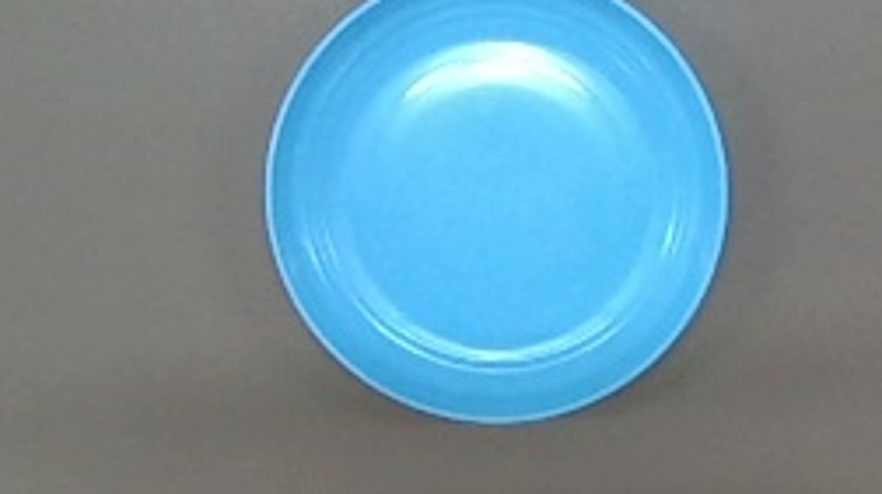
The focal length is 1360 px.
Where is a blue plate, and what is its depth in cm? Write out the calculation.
Pixel: (495, 162)
Edge pixels: (267, 192), (726, 192)
Span in the image = 726 - 267 = 459 px
Actual span: about 19.7 cm
Depth = focal length * actual span / span in the image = 1360 * 19.7 / 459 = 58.4 cm
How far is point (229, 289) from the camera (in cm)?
60.8
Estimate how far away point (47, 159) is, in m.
0.597
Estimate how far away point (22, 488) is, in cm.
61.9
